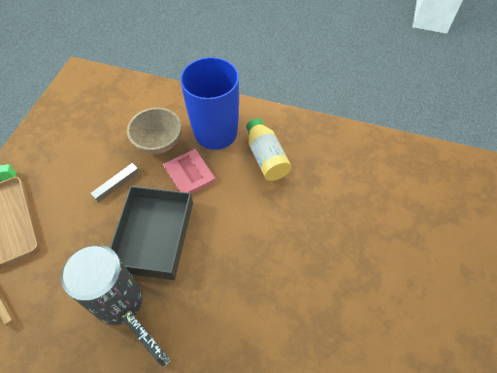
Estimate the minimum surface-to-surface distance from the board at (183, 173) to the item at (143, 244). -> Around 0.6cm.
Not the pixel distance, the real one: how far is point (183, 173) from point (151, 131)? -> Around 10.8cm.
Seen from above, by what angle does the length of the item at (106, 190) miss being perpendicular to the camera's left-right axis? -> Around 46°.
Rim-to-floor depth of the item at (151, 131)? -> Around 3.5cm.
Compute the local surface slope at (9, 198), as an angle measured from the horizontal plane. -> Around 0°.
